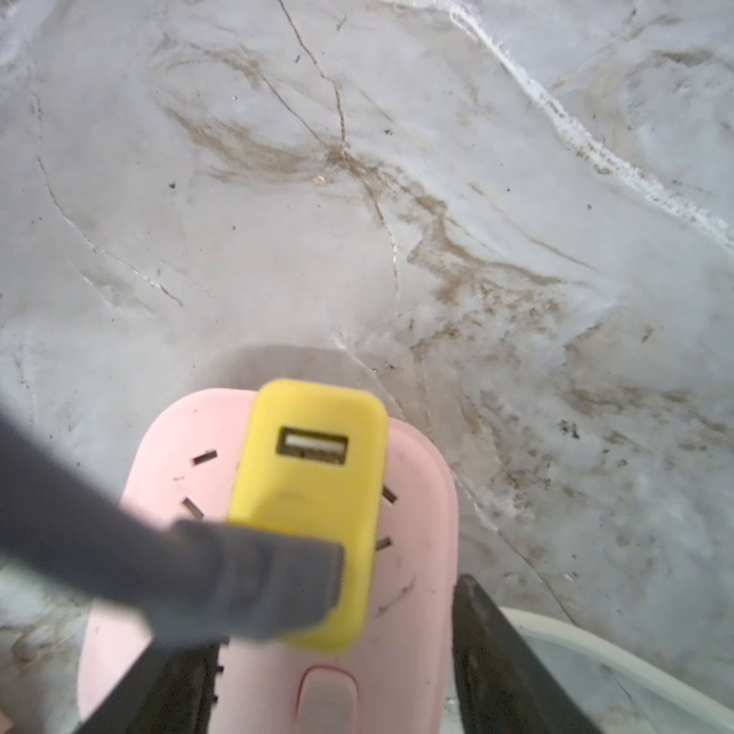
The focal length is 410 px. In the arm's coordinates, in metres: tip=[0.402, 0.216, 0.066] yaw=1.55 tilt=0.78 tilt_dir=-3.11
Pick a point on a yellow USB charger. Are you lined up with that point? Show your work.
Yellow USB charger: at (310, 495)
Going straight down, the gripper lands at: (339, 599)
Offset right in the picture ≈ -0.003 m
Offset up in the picture ≈ 0.021 m
Picture right, in the arm's axes = (cos(yaw), sin(yaw)) = (cos(1.55), sin(1.55)) = (0.021, 1.000)
Picture up, in the arm's axes = (-sin(yaw), cos(yaw)) = (-1.000, 0.021)
Move = offset right × picture right + offset up × picture up = -0.003 × (0.021, 1.000) + 0.021 × (-1.000, 0.021) = (-0.021, -0.003) m
New position = tip + move = (0.402, 0.216) + (-0.021, -0.003) = (0.381, 0.213) m
Distance to move = √((-0.021)² + (-0.003)²) = 0.021 m
Lined up (within 0.02 m)? 0.021 ≥ 0.02, so no
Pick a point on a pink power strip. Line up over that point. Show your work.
Pink power strip: at (170, 482)
Going straight down, the gripper lands at: (339, 599)
Offset right in the picture ≈ -0.051 m
Offset up in the picture ≈ 0.025 m
Picture right, in the arm's axes = (cos(yaw), sin(yaw)) = (cos(1.55), sin(1.55)) = (0.021, 1.000)
Picture up, in the arm's axes = (-sin(yaw), cos(yaw)) = (-1.000, 0.021)
Move = offset right × picture right + offset up × picture up = -0.051 × (0.021, 1.000) + 0.025 × (-1.000, 0.021) = (-0.026, -0.050) m
New position = tip + move = (0.402, 0.216) + (-0.026, -0.050) = (0.376, 0.166) m
Distance to move = √((-0.026)² + (-0.050)²) = 0.056 m
Lined up already (within 0.02 m)? 0.056 ≥ 0.02, so no
